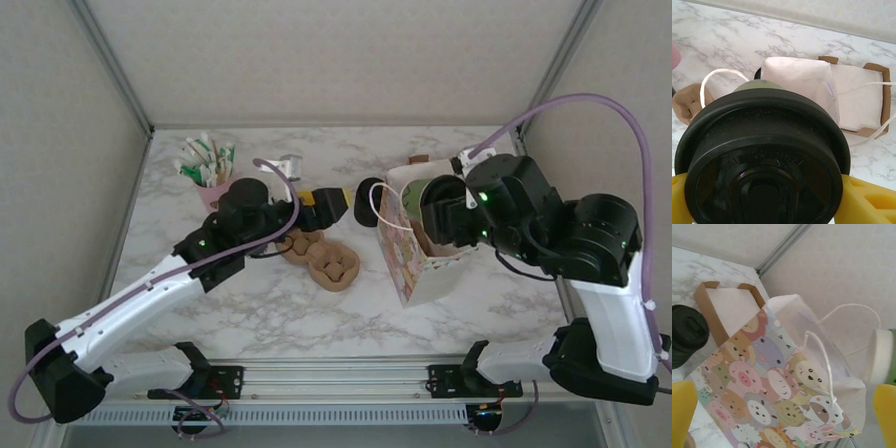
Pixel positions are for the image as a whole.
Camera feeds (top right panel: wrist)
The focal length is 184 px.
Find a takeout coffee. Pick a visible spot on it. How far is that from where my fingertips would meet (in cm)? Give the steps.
Where the fingertips would meet: at (763, 184), depth ≈ 9.3 cm
Takeout coffee: at (762, 158), depth ≈ 7.4 cm
Ahead = object depth - fingertip depth = 7.4 - 9.3 = -1.9 cm
Right of the fingertips ≈ 0.0 cm
Down from the fingertips ≈ -1.8 cm
Total distance = √(ahead² + right² + down²) = √((-1.9)² + 0.0² + (-1.8)²) = 2.6 cm
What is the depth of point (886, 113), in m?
0.489
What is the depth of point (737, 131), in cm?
7.1
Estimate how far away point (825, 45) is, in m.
0.641
